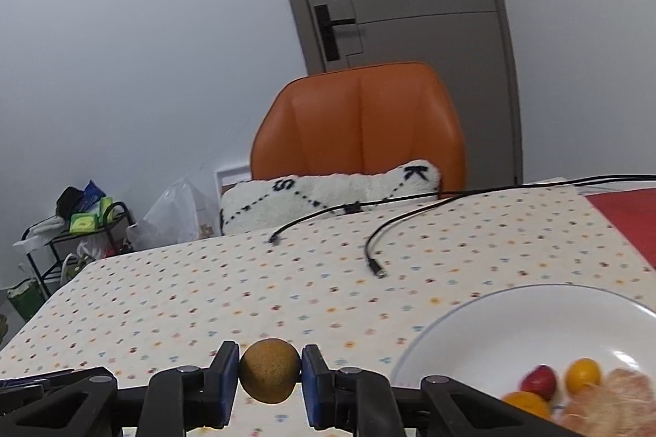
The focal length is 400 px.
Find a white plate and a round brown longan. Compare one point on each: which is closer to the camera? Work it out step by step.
White plate: at (504, 326), depth ≈ 23.1 cm
Round brown longan: at (270, 369), depth ≈ 12.2 cm
Compare the depths: 12.2 < 23.1
Closer: round brown longan
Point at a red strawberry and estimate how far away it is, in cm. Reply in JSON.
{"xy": [540, 381], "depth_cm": 18.2}
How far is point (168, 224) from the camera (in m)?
1.633
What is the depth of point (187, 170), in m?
1.799
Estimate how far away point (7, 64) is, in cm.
162.1
